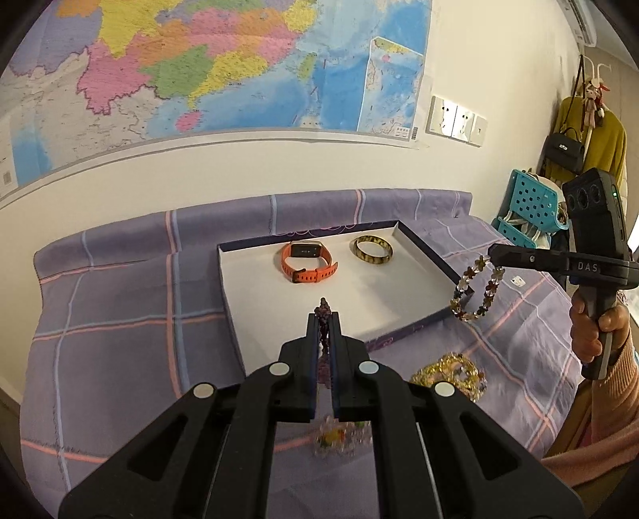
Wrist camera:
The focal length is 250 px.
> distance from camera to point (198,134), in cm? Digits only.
28.6
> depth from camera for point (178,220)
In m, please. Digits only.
0.325
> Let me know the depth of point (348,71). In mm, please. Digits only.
310
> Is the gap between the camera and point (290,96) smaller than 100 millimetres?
No
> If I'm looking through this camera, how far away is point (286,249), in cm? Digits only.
32.0
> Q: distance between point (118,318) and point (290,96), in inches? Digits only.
14.8
